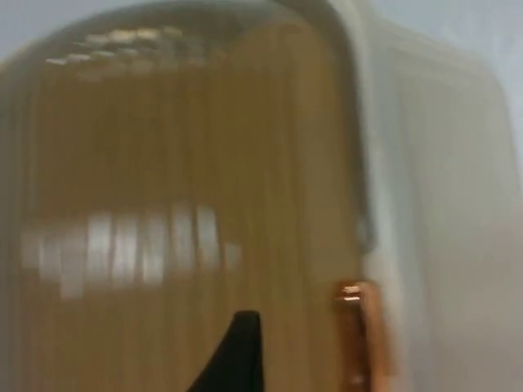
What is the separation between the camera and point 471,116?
281mm

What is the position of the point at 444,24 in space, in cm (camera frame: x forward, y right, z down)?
(29.4, 10.5, -10.5)

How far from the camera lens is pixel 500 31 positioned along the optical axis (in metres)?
0.267

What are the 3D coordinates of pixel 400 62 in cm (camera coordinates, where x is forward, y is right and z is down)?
(29.3, 7.9, -8.3)

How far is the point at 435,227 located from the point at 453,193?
0.020m

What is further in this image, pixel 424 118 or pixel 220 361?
pixel 424 118

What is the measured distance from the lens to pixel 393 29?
324 mm

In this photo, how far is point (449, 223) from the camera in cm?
27.0

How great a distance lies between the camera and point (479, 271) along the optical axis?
0.869 ft

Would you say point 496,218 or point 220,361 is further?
point 496,218

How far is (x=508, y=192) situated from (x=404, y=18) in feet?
0.421

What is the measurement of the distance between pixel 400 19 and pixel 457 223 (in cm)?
13.8

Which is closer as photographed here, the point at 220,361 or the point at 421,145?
the point at 220,361

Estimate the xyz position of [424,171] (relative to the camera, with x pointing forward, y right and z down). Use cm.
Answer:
(27.4, 8.7, -1.8)

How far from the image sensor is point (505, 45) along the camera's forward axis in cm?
26.5

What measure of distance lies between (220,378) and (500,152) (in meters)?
0.231

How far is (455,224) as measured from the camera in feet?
0.884

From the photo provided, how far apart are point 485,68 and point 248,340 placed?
23.5 centimetres

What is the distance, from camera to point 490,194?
10.70 inches

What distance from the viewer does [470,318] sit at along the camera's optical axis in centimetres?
26.6
